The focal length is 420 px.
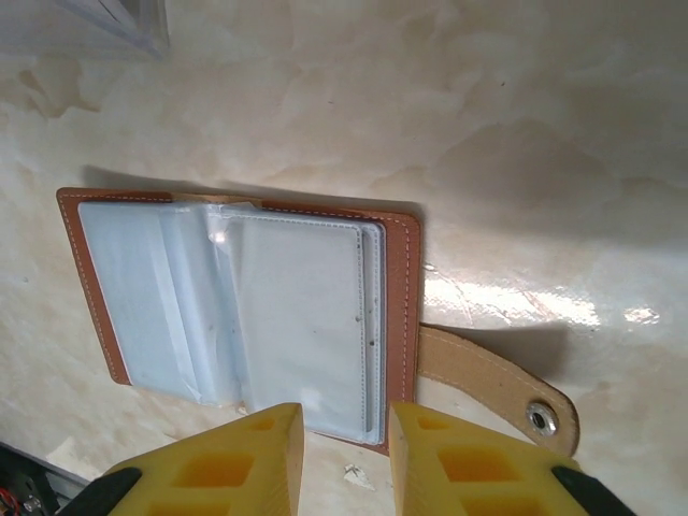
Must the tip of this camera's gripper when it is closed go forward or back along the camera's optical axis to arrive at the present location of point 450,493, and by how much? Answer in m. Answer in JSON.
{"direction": "back", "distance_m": 0.036}

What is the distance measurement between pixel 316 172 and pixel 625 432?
0.13 meters

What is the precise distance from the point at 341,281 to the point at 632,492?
12.2cm

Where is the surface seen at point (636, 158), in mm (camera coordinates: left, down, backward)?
(-73, -26, -105)

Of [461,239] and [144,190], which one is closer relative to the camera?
[461,239]

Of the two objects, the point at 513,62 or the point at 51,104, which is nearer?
the point at 513,62

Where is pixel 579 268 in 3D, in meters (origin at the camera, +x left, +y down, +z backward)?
(-0.068, 0.002, -0.120)

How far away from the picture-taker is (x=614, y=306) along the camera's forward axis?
12.1 centimetres

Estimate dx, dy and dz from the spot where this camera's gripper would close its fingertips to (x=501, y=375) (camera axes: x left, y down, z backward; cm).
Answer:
(-4.9, 0.0, -4.0)

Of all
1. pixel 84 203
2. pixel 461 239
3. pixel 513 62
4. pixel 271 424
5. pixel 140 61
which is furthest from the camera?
pixel 84 203

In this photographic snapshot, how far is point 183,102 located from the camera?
0.500 feet

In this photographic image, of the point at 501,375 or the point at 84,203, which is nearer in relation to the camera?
the point at 501,375

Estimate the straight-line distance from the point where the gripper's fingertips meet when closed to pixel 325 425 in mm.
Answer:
89

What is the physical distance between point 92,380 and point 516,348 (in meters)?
0.25

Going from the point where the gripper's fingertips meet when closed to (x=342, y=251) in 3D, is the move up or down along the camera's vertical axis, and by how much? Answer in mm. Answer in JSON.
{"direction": "up", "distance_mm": 39}

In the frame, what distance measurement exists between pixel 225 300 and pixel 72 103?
0.10 metres

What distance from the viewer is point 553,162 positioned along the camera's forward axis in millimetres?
113

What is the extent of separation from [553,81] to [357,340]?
10.0 centimetres

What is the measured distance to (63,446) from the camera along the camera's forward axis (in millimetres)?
317

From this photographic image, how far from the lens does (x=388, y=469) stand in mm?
185

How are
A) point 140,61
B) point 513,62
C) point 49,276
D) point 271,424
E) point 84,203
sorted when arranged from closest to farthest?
point 271,424 < point 513,62 < point 140,61 < point 84,203 < point 49,276

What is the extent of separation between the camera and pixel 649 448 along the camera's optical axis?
0.437 feet

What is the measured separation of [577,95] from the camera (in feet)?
0.34

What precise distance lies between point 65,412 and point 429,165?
30.7cm

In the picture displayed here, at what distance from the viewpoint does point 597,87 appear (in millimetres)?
102

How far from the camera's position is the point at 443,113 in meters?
0.12

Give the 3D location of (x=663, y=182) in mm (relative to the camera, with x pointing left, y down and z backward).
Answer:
(-80, -20, -105)
